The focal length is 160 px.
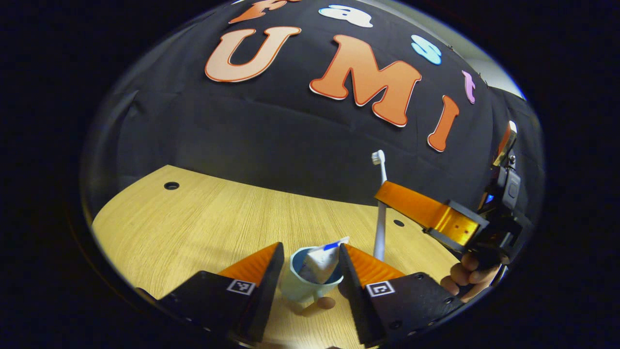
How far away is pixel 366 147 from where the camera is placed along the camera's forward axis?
20.00 inches

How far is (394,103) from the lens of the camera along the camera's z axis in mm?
434

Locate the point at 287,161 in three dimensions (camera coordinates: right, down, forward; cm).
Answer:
(-7.4, -6.1, 50.9)

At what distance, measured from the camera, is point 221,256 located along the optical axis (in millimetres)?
228

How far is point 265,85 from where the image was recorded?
390 millimetres

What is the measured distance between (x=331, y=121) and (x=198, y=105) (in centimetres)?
47.2

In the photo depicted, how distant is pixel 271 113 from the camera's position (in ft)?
1.42

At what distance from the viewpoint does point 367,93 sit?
1.372 feet

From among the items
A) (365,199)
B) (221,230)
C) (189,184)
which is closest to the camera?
(221,230)

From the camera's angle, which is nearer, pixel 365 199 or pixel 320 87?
pixel 320 87

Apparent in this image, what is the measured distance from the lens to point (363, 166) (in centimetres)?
54.0

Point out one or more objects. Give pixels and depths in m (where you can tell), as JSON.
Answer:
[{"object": "toothpaste tube", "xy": [321, 261]}, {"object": "white toothbrush", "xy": [379, 214]}, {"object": "pale blue cup", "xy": [304, 283]}, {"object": "light wooden table", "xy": [193, 228], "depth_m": 0.263}]

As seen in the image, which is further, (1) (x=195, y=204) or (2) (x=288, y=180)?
(2) (x=288, y=180)

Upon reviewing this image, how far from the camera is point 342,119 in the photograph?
0.46 metres

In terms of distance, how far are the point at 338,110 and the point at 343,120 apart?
0.04m

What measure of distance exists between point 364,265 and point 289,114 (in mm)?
468

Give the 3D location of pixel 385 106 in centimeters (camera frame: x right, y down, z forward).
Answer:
(26.3, -28.2, 44.0)

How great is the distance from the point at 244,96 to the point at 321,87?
24.5 centimetres
